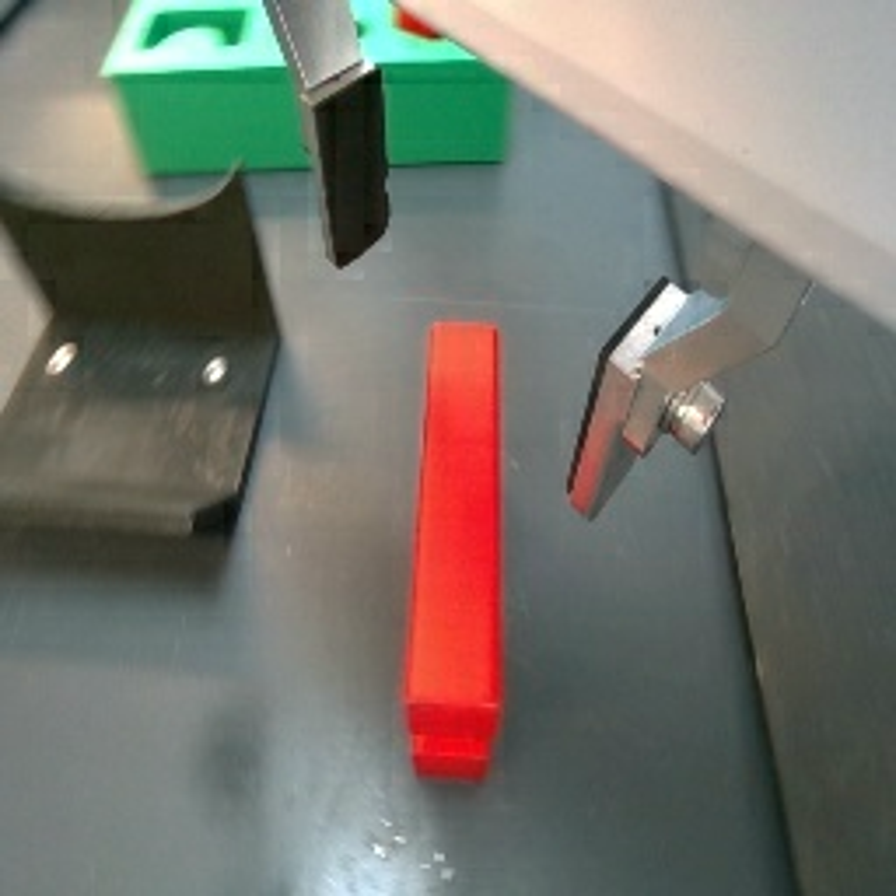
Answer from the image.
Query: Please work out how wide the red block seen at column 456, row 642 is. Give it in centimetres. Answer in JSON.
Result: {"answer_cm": 2.3}
